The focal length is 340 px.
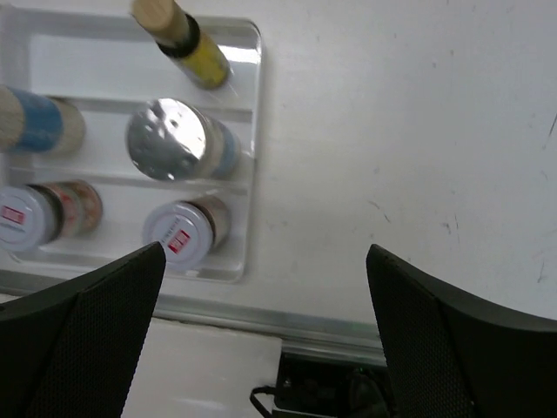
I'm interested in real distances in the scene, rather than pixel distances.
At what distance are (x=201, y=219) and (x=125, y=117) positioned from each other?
175mm

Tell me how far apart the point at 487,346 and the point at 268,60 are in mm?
367

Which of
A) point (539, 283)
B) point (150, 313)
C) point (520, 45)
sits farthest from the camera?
point (539, 283)

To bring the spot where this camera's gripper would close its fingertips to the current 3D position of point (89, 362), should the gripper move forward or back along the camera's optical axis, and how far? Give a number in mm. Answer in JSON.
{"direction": "back", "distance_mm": 58}

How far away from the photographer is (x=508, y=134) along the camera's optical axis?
36.5 cm

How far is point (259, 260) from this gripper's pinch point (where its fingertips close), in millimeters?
255

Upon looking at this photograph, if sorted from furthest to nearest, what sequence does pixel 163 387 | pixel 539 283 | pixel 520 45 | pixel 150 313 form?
1. pixel 163 387
2. pixel 539 283
3. pixel 520 45
4. pixel 150 313

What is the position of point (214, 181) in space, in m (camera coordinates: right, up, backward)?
(-0.073, 0.037, -0.386)

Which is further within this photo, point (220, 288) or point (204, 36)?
point (220, 288)

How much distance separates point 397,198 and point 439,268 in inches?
3.78

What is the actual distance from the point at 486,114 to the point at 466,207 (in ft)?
0.336

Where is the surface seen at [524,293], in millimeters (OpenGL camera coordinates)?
(282, -91, -386)

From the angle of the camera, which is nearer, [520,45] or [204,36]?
[204,36]

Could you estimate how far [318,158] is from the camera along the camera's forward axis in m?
0.381

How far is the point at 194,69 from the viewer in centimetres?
30.0

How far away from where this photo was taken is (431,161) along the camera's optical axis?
1.227 feet

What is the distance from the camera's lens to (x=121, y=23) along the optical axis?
0.361 m

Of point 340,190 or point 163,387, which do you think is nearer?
point 340,190

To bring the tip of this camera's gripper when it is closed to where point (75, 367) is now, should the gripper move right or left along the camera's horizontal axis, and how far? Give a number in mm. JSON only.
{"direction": "left", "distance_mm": 45}

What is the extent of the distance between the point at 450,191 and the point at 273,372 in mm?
296

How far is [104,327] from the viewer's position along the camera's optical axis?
0.100 metres

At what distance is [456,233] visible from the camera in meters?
0.382

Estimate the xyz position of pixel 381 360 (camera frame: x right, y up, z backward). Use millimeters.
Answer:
(124, -177, -410)

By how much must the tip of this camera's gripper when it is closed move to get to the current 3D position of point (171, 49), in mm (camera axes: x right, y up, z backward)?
(-75, 142, -107)

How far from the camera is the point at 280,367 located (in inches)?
16.16

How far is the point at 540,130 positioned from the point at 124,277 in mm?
431

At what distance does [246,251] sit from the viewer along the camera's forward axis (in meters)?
0.391
